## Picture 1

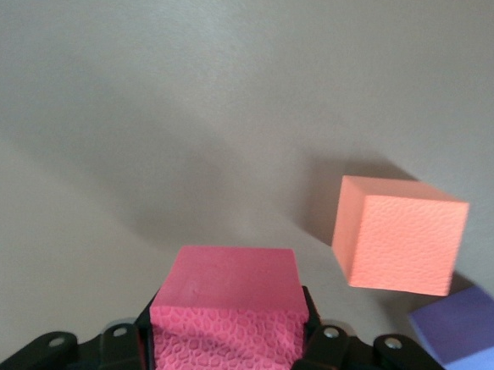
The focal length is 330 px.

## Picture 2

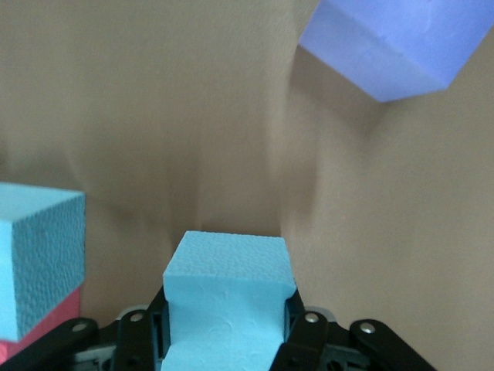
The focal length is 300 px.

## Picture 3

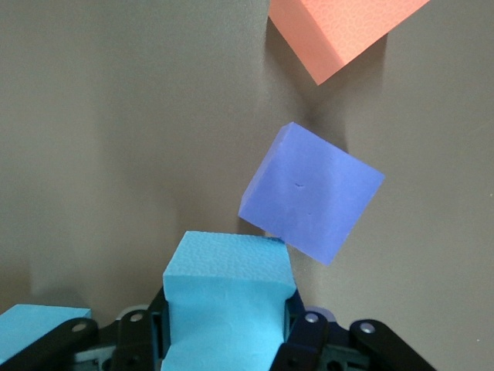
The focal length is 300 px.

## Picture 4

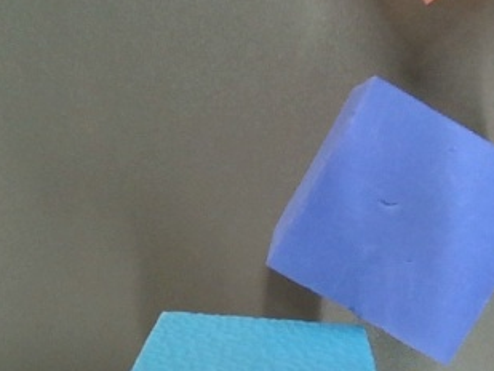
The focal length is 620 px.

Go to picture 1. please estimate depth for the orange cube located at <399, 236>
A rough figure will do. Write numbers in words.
one hundred ninety-one millimetres
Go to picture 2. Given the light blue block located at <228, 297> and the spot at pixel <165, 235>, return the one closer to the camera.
the light blue block located at <228, 297>
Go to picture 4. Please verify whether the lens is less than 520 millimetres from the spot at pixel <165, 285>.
yes
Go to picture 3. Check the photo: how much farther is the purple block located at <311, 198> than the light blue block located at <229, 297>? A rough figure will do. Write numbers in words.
thirty-five millimetres
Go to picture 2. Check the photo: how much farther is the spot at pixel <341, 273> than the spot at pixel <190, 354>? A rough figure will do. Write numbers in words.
fifty-nine millimetres
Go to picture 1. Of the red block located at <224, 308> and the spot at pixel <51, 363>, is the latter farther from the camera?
no
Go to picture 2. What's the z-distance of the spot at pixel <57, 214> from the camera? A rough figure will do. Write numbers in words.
one hundred fifty-nine millimetres
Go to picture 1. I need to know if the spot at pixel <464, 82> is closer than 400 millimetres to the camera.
yes
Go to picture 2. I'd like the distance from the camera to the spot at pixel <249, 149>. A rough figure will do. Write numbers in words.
one hundred eighty millimetres
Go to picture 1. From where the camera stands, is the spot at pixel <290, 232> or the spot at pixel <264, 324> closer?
the spot at pixel <264, 324>
